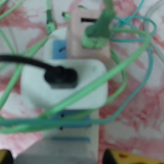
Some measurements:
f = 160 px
<question>How deep is the white power strip at (94,129) relative to the fingertips, in the gripper's pointing direction?
Options: 8.8 cm | 18.3 cm | 4.2 cm | 38.1 cm</question>
<answer>4.2 cm</answer>
<question>How deep is the white adapter at (37,92) relative to the fingertips, in the gripper's pointing direction?
Options: 3.0 cm | 1.5 cm</question>
<answer>1.5 cm</answer>
<question>Align with the white adapter at (37,92): left or right?
Options: right | left</question>
<answer>left</answer>
